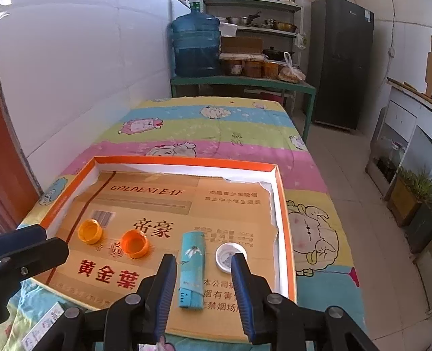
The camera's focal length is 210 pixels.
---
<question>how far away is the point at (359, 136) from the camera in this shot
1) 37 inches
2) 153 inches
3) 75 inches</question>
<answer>3</answer>
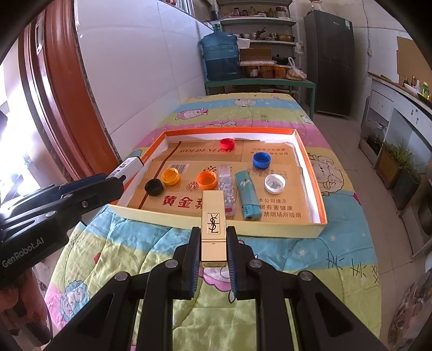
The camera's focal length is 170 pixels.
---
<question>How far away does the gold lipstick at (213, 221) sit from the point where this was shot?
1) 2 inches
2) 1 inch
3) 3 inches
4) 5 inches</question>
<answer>4</answer>
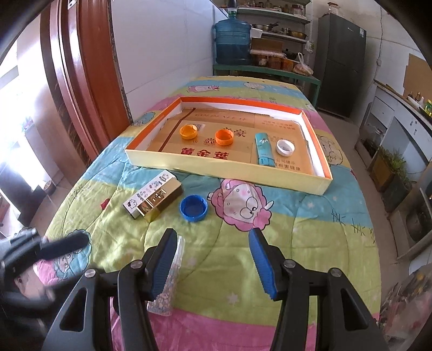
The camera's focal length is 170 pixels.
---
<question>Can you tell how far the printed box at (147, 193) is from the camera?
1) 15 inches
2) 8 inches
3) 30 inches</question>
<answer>2</answer>
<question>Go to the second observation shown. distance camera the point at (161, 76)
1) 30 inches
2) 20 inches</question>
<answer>2</answer>
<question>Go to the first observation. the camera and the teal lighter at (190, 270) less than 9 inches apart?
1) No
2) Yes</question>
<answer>2</answer>
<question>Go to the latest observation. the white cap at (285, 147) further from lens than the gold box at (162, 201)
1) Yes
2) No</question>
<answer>1</answer>
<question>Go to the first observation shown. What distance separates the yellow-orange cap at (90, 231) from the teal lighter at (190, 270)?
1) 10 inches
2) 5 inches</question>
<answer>2</answer>
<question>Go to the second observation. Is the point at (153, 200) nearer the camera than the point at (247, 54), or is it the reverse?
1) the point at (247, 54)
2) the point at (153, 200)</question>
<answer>2</answer>
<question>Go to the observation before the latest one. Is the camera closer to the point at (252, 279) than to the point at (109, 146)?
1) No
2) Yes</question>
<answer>2</answer>
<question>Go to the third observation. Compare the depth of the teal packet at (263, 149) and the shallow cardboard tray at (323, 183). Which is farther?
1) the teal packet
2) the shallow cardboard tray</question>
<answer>1</answer>
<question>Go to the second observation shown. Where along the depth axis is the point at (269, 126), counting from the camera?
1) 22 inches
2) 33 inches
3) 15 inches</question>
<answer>3</answer>
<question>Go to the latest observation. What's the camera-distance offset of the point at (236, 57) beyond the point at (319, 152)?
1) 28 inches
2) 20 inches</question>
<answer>1</answer>
